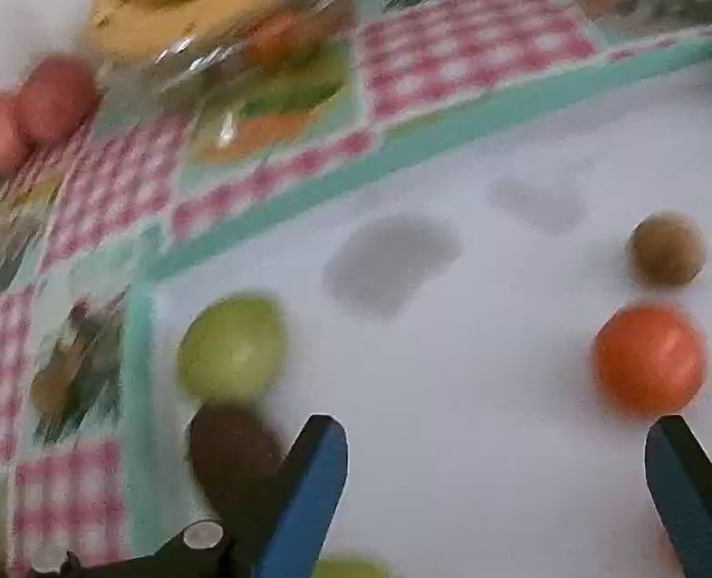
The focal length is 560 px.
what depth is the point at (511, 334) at 194mm
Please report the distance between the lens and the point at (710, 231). 180mm
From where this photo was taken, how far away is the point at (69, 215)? 360mm
